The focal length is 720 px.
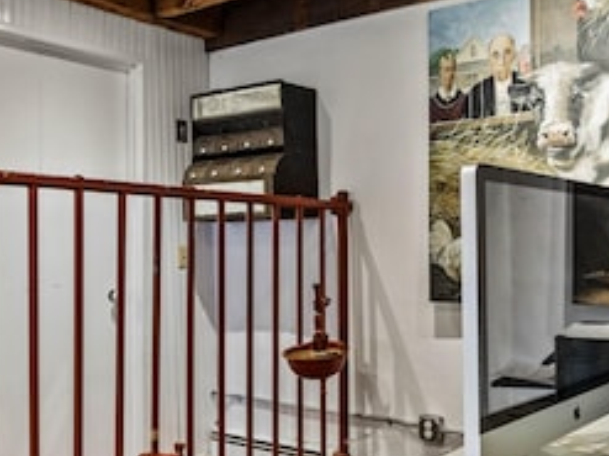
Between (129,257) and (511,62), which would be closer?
(511,62)

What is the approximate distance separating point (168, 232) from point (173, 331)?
494 millimetres

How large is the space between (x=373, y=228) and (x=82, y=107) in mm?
1556

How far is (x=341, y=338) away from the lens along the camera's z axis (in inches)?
118

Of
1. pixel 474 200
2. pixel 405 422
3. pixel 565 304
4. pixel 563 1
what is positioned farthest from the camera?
pixel 405 422

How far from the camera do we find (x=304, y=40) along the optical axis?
11.2 ft

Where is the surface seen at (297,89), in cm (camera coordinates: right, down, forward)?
(-1, -61, 327)

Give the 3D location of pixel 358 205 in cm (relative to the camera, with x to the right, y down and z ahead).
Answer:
(26, -10, 320)

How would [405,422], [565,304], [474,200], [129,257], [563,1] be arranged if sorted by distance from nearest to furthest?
[474,200] < [565,304] < [563,1] < [405,422] < [129,257]

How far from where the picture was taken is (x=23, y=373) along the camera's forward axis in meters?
3.51

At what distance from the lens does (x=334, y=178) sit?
330cm

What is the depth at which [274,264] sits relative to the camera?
286 cm

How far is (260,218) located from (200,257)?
1.85 feet

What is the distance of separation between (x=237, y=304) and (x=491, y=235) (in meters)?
2.71

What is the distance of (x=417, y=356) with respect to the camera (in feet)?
9.68

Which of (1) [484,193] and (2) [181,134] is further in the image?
(2) [181,134]

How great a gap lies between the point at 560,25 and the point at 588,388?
1614 millimetres

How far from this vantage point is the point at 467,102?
2.75 m

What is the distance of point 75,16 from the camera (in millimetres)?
3527

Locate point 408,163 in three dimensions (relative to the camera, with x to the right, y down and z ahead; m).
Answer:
(0.45, -0.27, 3.01)

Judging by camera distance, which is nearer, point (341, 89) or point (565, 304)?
point (565, 304)

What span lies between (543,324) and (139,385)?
2.78m

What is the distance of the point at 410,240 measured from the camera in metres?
3.00
